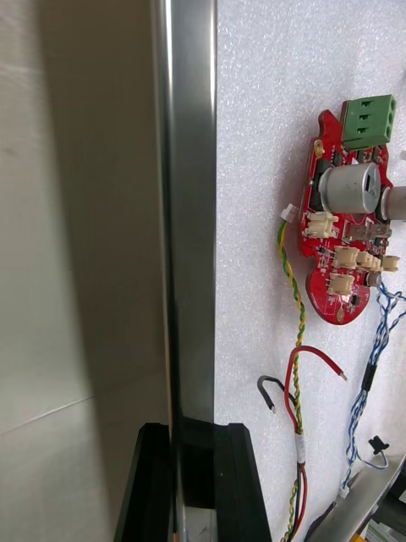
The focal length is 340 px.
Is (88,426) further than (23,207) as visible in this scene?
Yes

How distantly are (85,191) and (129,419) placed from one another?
0.083 m

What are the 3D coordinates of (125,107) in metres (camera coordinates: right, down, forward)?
(-0.020, -0.046, 0.095)

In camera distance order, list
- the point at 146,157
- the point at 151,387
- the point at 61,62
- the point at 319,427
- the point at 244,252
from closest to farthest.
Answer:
the point at 61,62, the point at 146,157, the point at 151,387, the point at 244,252, the point at 319,427

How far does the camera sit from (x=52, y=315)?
9.5cm

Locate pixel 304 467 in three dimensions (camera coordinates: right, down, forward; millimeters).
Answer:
(81, 148, 248)

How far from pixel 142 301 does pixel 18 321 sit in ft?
0.126

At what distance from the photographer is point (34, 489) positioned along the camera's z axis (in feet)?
0.336

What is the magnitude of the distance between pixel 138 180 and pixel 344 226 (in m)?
0.138

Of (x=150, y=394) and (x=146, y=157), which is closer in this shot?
(x=146, y=157)

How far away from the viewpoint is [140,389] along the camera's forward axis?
122 millimetres

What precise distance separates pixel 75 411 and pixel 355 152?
19.5cm

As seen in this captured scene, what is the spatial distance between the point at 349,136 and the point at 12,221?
0.580 ft

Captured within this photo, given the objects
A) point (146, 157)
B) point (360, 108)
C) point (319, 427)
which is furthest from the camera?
point (319, 427)

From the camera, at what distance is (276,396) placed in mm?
208

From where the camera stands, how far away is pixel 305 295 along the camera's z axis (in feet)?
0.664

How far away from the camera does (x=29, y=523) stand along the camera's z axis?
10.5 cm

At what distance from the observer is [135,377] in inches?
4.71

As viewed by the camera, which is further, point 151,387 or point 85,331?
point 151,387

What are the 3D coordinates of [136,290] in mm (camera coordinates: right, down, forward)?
(-20, 7, 111)

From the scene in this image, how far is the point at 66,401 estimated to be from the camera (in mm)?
103

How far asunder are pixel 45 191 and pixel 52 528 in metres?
0.110

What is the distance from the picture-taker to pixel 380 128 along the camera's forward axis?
0.176m
